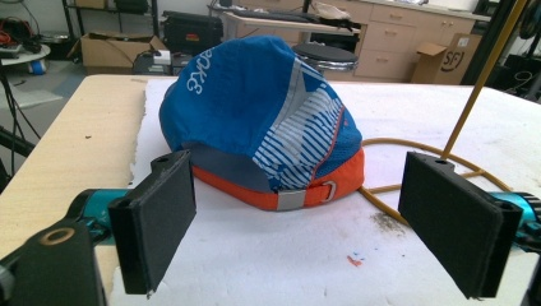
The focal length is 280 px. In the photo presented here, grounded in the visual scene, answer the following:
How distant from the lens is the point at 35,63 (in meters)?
2.083

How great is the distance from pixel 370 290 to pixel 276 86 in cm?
14.3

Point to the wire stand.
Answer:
(440, 153)

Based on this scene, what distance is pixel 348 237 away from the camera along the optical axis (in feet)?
0.624

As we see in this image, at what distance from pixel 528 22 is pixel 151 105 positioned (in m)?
4.214

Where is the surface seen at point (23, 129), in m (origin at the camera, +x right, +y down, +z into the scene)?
(-1.301, -0.123, 1.447)

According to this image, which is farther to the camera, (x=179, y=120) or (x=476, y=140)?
(x=476, y=140)

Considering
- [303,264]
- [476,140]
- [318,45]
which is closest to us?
[303,264]

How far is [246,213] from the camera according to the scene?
0.198m

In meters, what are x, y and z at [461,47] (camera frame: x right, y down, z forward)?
(1.837, -1.014, 2.648)

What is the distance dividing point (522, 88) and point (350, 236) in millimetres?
4025

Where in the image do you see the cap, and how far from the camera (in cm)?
(262, 120), 19.5 cm

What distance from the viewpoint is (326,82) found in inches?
7.56

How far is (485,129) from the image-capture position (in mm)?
415

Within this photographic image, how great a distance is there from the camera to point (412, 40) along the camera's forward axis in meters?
2.945

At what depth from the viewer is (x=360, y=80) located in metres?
3.051

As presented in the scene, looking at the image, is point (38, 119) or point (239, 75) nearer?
point (239, 75)

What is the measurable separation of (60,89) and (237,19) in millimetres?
1433

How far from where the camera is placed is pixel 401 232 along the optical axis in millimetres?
200
